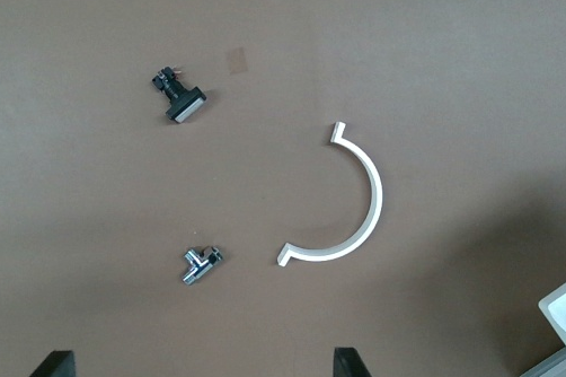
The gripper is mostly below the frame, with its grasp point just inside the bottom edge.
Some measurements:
**Question:** From the tips of the fingers, how far forward along the approach axis is the white curved plastic strip?
**Answer:** 390 mm

**Question:** How far should you strafe to line up with the white curved plastic strip?
**Answer:** right 109 mm

